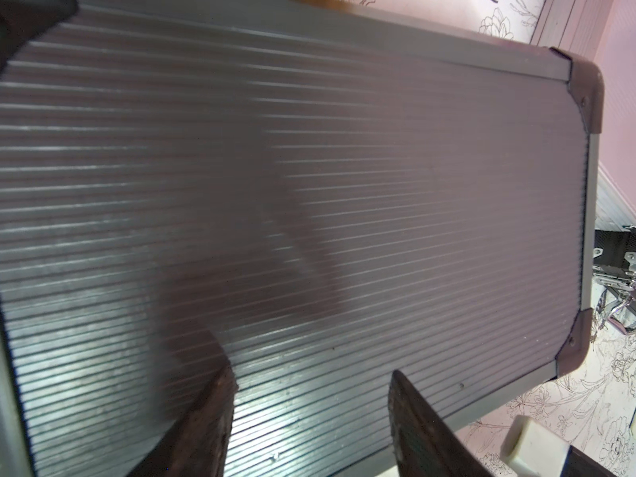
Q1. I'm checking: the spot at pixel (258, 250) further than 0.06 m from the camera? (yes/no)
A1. Yes

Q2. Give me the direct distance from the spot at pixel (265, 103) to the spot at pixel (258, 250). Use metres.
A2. Approx. 0.049 m

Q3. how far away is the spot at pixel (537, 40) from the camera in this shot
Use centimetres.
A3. Approx. 29.0 cm

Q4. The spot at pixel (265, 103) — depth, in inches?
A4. Approx. 3.7 in

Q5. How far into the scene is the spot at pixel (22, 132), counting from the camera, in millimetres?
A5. Approx. 69 mm

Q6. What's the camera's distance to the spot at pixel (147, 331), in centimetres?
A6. Approx. 8.9 cm

